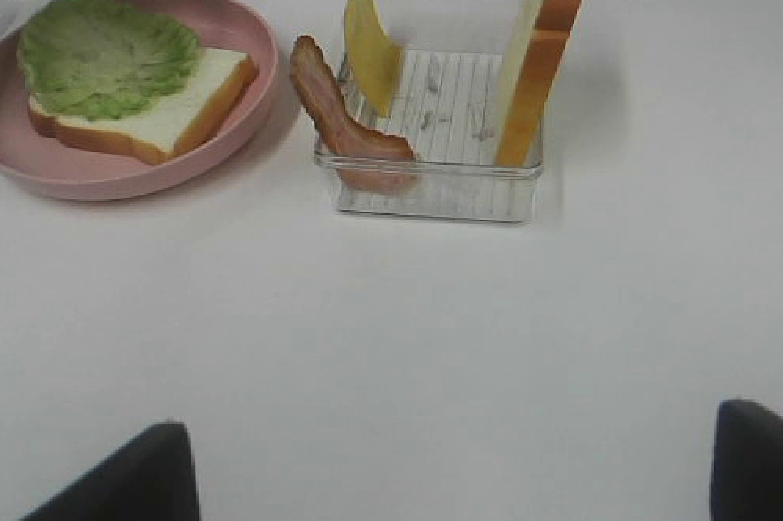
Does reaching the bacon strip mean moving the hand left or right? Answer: left
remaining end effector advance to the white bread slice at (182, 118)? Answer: about 16.1 inches
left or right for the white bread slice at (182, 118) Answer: left
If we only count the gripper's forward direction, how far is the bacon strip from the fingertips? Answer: about 14.0 inches
